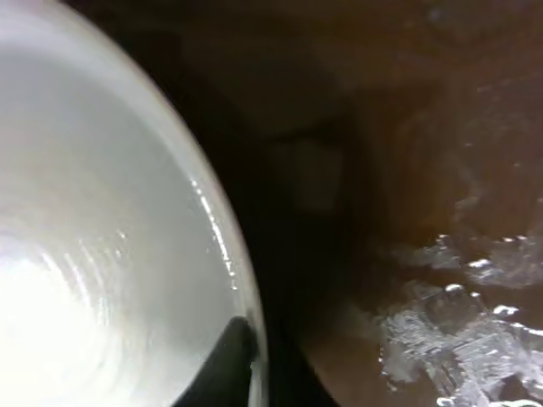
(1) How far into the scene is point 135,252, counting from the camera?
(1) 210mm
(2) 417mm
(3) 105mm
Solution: (3)
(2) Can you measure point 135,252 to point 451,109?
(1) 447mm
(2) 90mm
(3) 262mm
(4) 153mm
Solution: (2)
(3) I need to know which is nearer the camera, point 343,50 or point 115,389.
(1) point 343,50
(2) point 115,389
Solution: (1)
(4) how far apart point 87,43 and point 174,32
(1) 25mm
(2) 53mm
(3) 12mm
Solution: (1)
